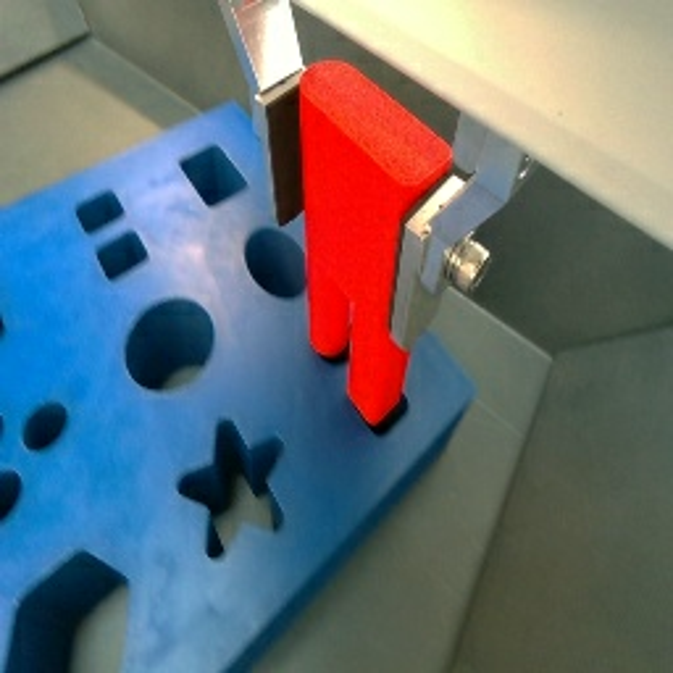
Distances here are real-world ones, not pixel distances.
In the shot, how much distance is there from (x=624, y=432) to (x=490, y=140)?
18.0cm

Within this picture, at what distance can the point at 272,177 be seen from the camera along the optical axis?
138mm

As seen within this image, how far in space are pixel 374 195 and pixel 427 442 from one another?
106mm

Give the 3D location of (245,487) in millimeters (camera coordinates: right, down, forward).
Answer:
(-45, 62, 222)

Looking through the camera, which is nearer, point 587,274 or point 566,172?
point 566,172

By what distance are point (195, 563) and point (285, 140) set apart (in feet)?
0.403

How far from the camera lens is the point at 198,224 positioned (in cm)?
24.0

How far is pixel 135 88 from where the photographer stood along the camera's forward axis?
0.383 meters

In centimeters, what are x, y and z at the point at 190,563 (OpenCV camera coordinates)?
(-5.4, 6.6, 15.8)

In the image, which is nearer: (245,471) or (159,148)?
(245,471)

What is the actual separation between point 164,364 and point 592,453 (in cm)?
23.6

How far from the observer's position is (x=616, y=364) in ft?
0.771

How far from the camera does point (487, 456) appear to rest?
0.793 ft

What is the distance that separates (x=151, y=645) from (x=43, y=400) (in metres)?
0.098

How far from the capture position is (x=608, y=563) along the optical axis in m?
0.173

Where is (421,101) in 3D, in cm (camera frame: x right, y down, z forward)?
(5.9, -11.2, 25.8)

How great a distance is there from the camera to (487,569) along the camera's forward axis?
0.207 m

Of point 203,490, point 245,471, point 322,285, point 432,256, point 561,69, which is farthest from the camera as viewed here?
point 245,471

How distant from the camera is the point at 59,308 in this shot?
20.7 cm

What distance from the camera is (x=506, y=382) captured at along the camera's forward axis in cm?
26.5

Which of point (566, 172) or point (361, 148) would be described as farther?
point (361, 148)

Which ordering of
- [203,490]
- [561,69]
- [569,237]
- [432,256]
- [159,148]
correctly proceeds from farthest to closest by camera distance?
[159,148], [569,237], [203,490], [432,256], [561,69]

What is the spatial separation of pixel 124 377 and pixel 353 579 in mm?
134
